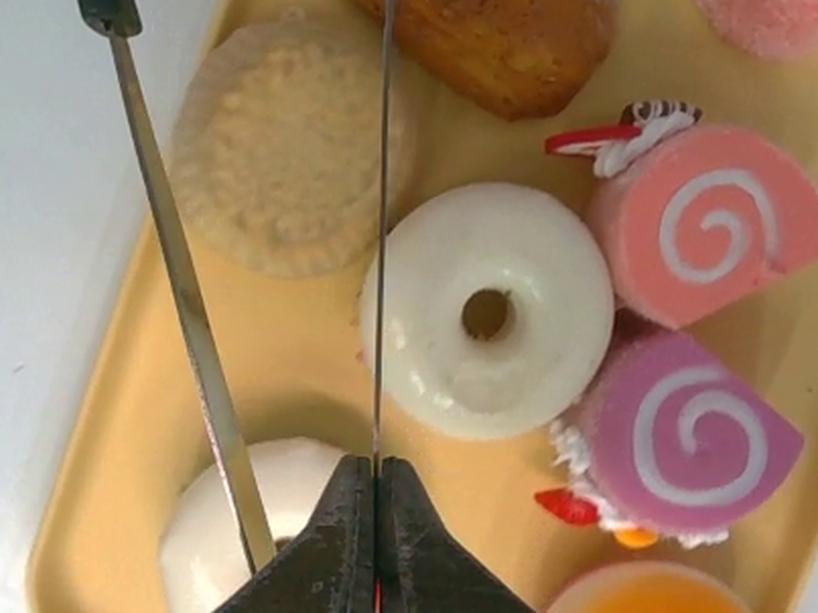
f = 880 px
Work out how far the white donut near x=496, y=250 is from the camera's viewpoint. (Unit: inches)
8.9 in.
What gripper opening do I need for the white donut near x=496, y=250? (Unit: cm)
6.0 cm.
